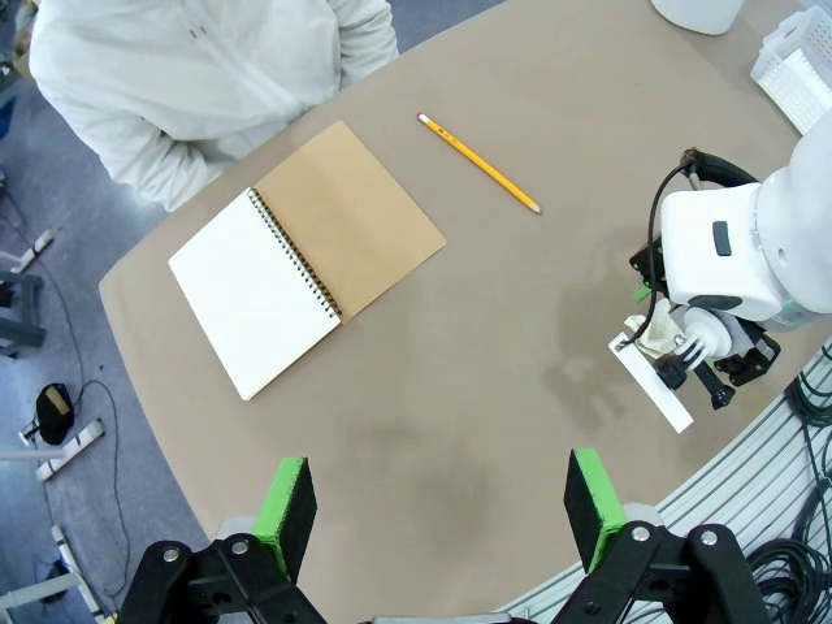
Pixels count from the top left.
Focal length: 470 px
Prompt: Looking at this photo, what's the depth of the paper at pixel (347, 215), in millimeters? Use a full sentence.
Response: The estimated depth of the paper at pixel (347, 215) from the camera is 511 mm.

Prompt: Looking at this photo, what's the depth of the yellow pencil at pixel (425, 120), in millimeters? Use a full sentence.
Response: The estimated depth of the yellow pencil at pixel (425, 120) from the camera is 507 mm.

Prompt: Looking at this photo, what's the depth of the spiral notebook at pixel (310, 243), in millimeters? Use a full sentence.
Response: The estimated depth of the spiral notebook at pixel (310, 243) from the camera is 513 mm.

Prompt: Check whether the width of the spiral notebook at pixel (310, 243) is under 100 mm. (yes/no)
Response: No.

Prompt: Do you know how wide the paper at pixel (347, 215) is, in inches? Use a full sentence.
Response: The paper at pixel (347, 215) is approximately 5.1 in in width.

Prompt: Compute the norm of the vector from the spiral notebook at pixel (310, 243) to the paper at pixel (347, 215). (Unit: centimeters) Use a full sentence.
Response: Measured point to point, the spiral notebook at pixel (310, 243) and the paper at pixel (347, 215) are 5.3 cm apart.

